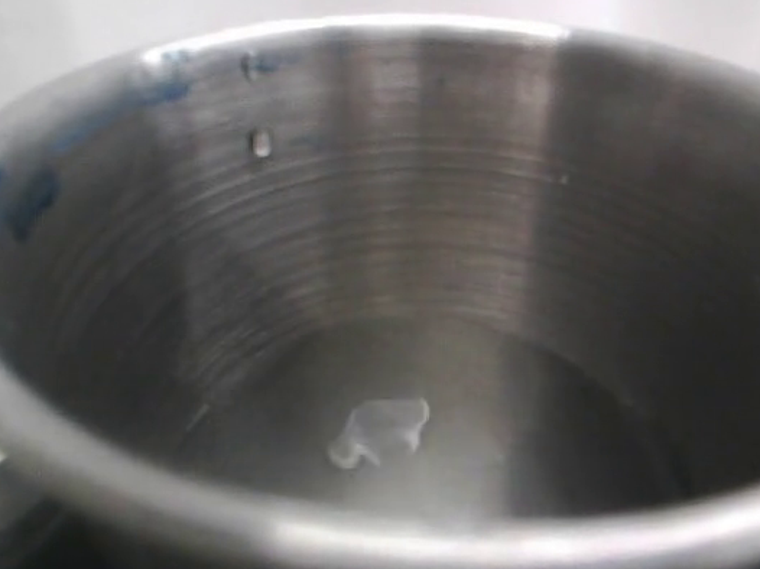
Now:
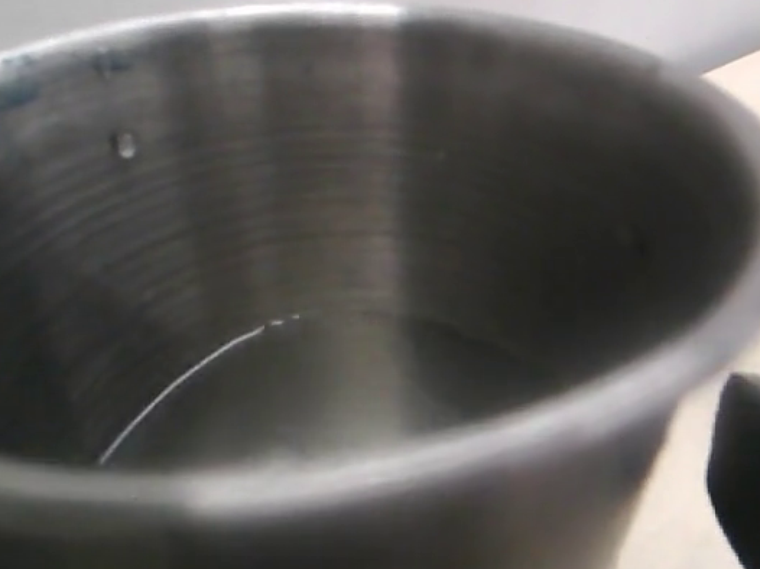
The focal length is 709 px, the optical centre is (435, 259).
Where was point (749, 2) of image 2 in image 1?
out of view
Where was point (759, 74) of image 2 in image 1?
out of view
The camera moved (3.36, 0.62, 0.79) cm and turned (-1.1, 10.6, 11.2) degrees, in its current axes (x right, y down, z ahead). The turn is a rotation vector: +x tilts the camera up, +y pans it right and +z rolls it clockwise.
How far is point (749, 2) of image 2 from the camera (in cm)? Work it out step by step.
In image 1: out of view, so can't triangulate
Depth ≈ 44.4 cm
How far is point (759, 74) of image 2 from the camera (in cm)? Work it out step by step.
In image 1: out of view, so can't triangulate
Depth ≈ 43.0 cm
